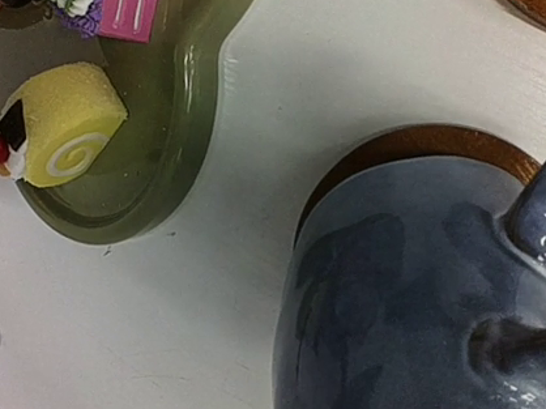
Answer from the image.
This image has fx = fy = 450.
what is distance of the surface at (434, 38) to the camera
Approximately 13.9 cm.
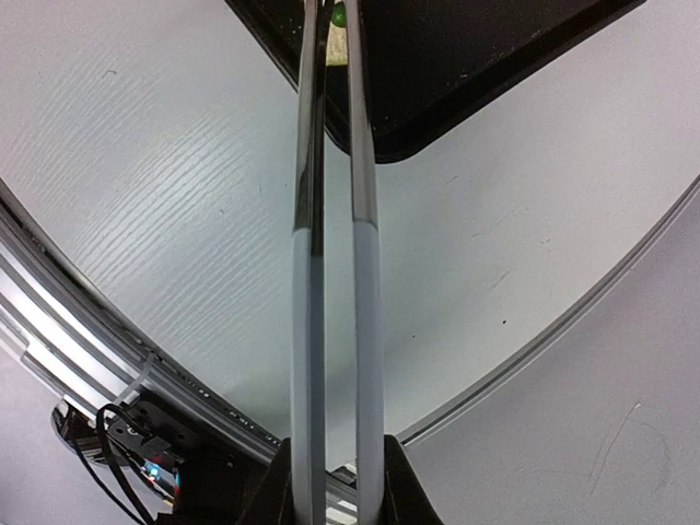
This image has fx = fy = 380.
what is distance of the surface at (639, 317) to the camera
Approximately 31.6 cm.
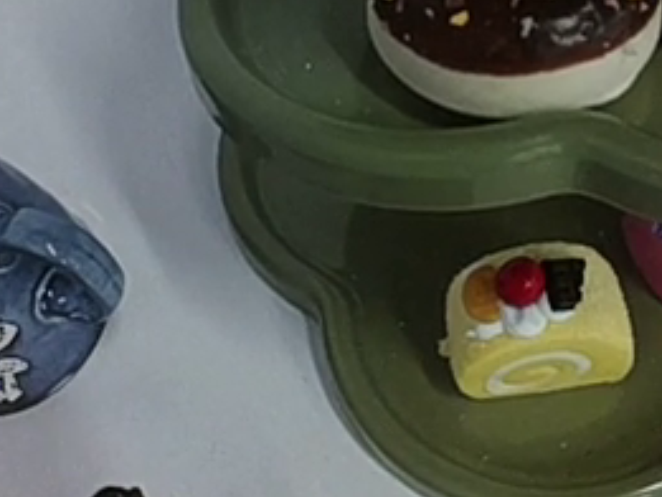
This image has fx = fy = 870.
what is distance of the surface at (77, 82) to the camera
Approximately 40.2 cm.
